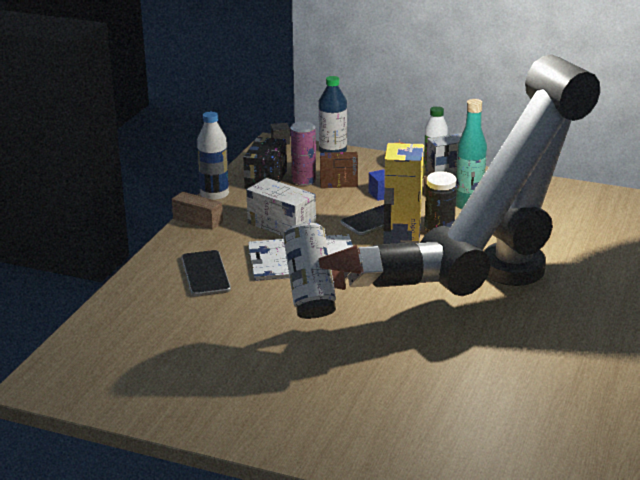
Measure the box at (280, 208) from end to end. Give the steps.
Real size ~ 14.5 cm
Opposite edges: (247, 198), (315, 220)
Apparent size = sqrt((315 - 247)**2 + (220 - 198)**2) = 71 px
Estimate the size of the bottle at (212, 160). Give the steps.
Real size ~ 18.7 cm
Opposite edges: (209, 112), (215, 198)
Apparent size = sqrt((215 - 209)**2 + (198 - 112)**2) = 86 px
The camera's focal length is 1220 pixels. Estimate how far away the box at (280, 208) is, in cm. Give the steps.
Depth = focal length * real size / apparent size = 1220 * 14.5 / 71 = 249.2 cm
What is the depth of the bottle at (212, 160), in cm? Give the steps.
Depth = focal length * real size / apparent size = 1220 * 18.7 / 86 = 265.3 cm
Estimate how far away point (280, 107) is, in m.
5.07
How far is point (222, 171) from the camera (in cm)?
256.9
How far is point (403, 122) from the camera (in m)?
3.01
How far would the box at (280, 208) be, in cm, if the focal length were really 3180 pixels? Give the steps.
Depth = focal length * real size / apparent size = 3180 * 14.5 / 71 = 649.4 cm
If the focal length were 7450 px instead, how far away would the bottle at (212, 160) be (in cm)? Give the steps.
Depth = focal length * real size / apparent size = 7450 * 18.7 / 86 = 1619.9 cm
